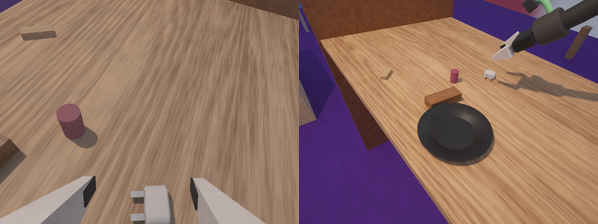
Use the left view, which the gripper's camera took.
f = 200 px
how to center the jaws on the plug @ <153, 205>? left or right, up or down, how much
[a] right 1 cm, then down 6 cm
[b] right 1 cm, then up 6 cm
[a] right 1 cm, then down 6 cm
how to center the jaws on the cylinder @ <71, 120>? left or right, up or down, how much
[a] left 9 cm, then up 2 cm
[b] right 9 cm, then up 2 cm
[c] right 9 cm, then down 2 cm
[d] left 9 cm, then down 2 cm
[a] left 9 cm, then up 2 cm
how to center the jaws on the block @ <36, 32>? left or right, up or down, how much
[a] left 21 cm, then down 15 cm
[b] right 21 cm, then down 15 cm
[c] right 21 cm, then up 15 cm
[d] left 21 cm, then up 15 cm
[d] left 21 cm, then up 15 cm
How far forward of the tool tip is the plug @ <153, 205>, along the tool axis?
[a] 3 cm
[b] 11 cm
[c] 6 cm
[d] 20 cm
[c] 6 cm
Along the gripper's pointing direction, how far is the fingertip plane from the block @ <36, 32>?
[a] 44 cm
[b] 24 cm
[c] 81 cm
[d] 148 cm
[b] 24 cm
